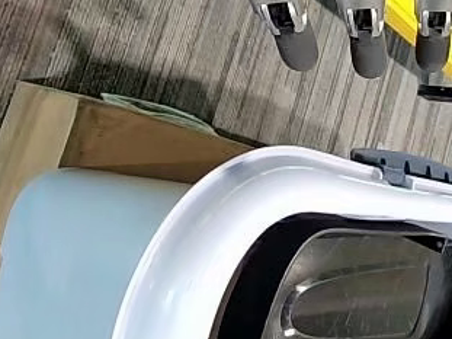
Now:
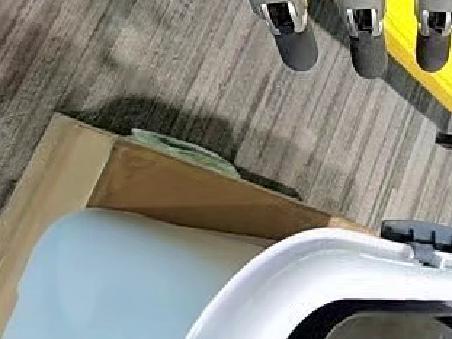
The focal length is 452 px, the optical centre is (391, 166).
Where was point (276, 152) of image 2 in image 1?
[255, 111]
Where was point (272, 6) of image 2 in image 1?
on the gripper
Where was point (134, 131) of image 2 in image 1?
[103, 95]
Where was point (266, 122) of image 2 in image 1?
[241, 82]
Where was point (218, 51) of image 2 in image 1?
[182, 8]
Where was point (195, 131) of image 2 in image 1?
[168, 94]
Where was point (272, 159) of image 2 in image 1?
[251, 118]
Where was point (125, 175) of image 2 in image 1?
[96, 133]
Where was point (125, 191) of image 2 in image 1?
[98, 149]
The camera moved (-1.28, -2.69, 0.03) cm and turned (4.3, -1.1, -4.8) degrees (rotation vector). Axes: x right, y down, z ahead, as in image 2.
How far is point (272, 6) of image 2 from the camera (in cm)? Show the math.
Match in image 1: it moves with the camera, so can't triangulate
Depth: about 14.6 cm
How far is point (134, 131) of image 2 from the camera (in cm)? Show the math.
Match in image 1: (103, 95)
Lens distortion: small
Corrected for the turn = (103, 95) rotated by (-4.3, 1.1, 4.8) degrees = (123, 107)
Disparity in y = 107 - 131 = -24 px
Pixels from centre = 107 - 166 = -59 px
Depth = (focal length * move down - pixels from centre * move ahead) / disparity = (452 * (-2.69) - (-59) * 0.03) / (-24) = (-1215.88 - (-1.77)) / (-24) = -1214.11 / (-24) = 50.6 cm
